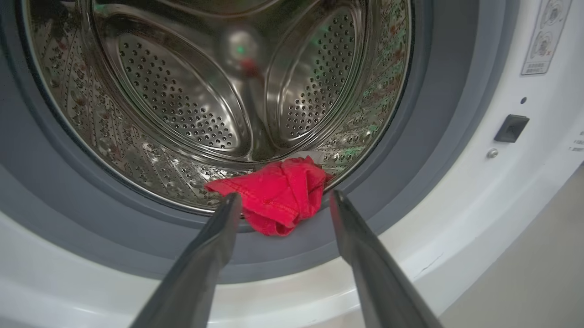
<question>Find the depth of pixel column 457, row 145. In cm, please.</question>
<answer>15.8 centimeters from the camera.</answer>
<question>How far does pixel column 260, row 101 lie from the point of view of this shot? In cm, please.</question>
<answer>The depth is 45.9 centimeters.</answer>
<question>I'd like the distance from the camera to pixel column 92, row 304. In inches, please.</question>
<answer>Pixel column 92, row 304 sits about 7.5 inches away.</answer>
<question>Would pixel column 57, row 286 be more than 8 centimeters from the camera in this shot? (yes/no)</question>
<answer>yes</answer>
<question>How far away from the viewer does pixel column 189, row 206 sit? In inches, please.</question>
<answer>Somewhere near 9.9 inches.</answer>
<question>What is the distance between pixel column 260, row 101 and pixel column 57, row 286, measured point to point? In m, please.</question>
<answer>Straight line: 0.399 meters.</answer>
